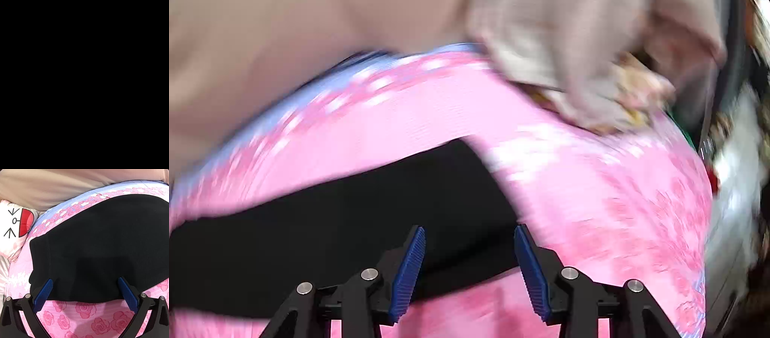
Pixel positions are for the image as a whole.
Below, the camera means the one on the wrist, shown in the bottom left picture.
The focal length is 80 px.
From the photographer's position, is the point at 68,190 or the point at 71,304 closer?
the point at 71,304

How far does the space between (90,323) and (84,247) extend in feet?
0.43

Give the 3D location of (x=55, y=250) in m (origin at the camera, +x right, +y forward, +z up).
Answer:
(-0.061, 0.162, 0.007)

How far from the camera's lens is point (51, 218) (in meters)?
0.35

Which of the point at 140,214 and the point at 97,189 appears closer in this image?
the point at 140,214

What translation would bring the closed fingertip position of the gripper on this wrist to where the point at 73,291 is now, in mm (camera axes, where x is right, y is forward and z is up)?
(-19, -9, -24)

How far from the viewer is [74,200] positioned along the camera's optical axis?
348mm

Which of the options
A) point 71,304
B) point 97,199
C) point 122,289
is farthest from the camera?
point 97,199

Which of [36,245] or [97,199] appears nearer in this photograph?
[36,245]

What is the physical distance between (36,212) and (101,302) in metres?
0.58

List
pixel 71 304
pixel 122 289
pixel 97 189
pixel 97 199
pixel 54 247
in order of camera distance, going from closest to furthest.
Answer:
pixel 122 289, pixel 71 304, pixel 54 247, pixel 97 199, pixel 97 189

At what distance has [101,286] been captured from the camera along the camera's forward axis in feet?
0.36

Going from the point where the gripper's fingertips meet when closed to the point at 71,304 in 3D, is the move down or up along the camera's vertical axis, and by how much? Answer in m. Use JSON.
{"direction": "down", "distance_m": 0.048}

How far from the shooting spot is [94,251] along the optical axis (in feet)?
0.44

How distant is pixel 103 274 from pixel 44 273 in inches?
4.78

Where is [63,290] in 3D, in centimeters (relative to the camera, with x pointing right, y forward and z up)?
(-3.7, 12.6, -6.4)

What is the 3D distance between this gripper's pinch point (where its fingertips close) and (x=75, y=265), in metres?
0.03

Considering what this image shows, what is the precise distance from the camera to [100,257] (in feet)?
0.42

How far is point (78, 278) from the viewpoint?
0.416 feet

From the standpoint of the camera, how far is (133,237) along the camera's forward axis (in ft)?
0.39

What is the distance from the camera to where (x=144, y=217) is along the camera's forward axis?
0.386 feet

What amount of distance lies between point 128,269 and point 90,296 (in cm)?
7.0

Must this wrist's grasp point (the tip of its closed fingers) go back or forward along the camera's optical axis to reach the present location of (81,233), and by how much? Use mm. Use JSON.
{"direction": "forward", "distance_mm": 26}

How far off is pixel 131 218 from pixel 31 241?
26.0 cm

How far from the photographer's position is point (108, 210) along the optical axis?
0.15 m

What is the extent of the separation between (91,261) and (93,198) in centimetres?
29.3

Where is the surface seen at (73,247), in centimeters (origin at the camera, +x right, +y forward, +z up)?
(-2.2, 15.2, 1.2)
